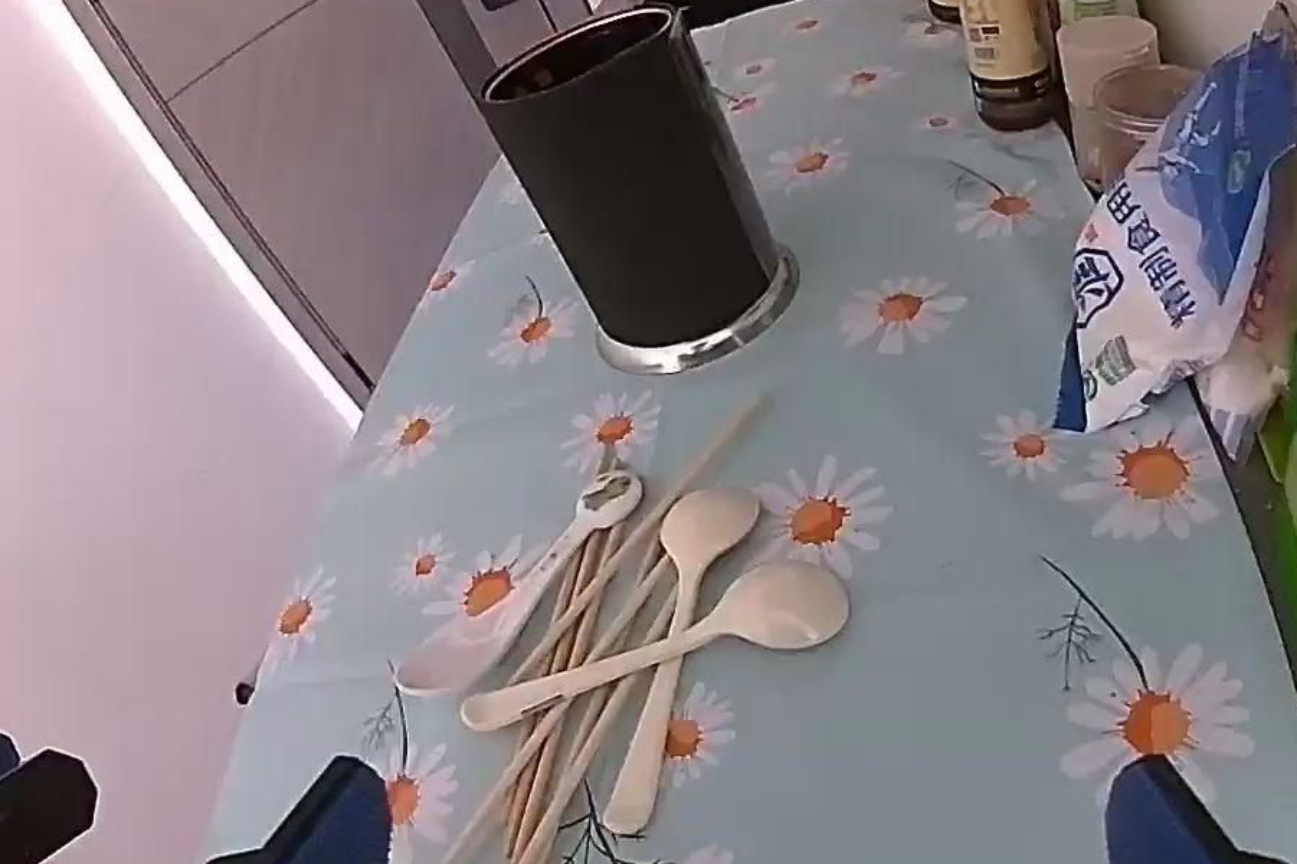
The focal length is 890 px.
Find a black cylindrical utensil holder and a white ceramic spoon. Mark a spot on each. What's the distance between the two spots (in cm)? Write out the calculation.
Black cylindrical utensil holder: at (609, 123), depth: about 36.0 cm
White ceramic spoon: at (458, 657), depth: about 37.8 cm
Difference across the image: about 24.6 cm
Depth difference = 37.8 - 36.0 = 1.8 cm
Total distance = sqrt(difference across the image^2 + depth difference^2) = sqrt(24.6^2 + 1.8^2) = 24.7 cm
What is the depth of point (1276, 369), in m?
0.278
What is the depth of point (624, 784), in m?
0.309
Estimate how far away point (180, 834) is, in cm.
137.6
